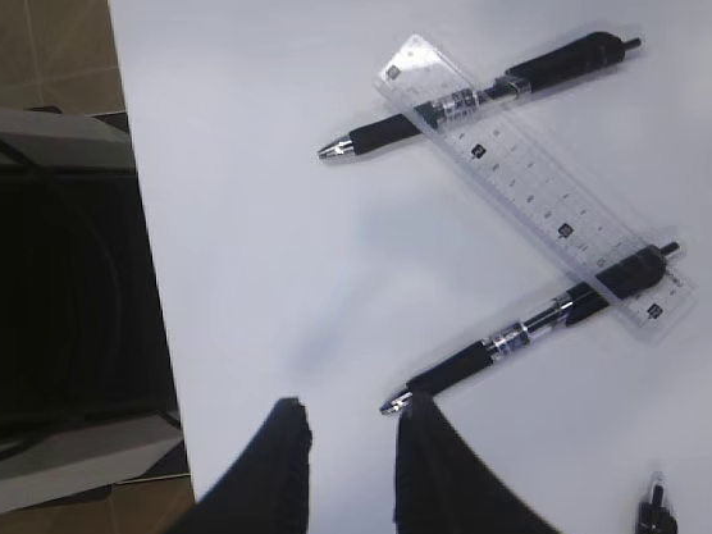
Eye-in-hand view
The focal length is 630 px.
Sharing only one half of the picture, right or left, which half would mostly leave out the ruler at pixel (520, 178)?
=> left
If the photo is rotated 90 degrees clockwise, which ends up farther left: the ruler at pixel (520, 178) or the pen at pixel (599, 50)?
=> the ruler
